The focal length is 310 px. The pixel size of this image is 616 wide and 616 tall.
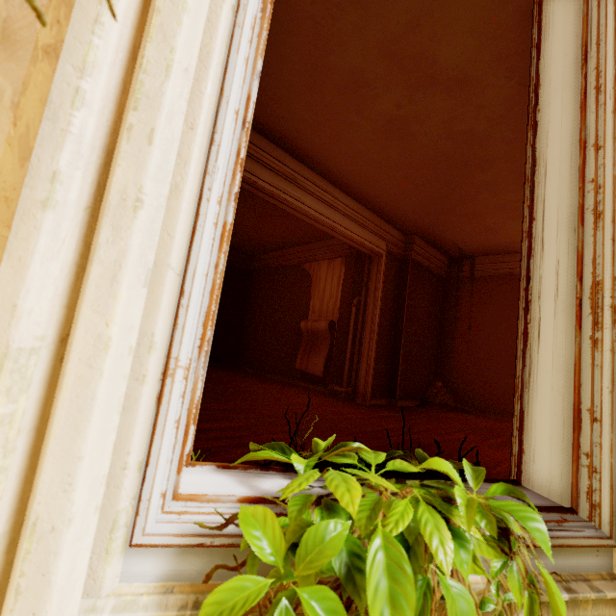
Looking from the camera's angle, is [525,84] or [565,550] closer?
[565,550]

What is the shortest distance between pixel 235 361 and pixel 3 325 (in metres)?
10.3

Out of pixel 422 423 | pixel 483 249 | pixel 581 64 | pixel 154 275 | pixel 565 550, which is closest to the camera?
pixel 154 275

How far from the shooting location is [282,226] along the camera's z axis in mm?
7680

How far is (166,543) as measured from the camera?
21.8 inches

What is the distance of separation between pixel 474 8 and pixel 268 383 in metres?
6.84

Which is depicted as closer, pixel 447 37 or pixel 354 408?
pixel 447 37

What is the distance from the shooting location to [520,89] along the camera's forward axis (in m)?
3.17

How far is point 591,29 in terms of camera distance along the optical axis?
1.05 m

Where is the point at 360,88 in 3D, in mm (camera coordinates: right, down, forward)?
(581, -2436, 3412)

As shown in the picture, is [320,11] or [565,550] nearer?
[565,550]

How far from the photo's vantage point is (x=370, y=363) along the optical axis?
20.6 ft

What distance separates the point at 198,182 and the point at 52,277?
0.33 m

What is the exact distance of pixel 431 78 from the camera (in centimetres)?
318

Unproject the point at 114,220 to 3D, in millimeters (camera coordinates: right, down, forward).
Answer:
(-297, -134, 472)

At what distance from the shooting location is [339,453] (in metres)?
0.82

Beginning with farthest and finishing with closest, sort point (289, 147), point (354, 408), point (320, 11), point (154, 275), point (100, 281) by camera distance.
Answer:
1. point (354, 408)
2. point (289, 147)
3. point (320, 11)
4. point (154, 275)
5. point (100, 281)

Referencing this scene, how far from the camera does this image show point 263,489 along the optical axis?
2.37 feet

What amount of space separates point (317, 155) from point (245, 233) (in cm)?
427

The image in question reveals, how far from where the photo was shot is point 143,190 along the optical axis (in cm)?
49

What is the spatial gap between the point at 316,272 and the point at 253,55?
7583 millimetres

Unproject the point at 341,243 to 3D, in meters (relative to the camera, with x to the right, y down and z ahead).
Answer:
(0.83, -1.63, 7.71)

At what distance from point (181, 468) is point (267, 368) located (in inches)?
337
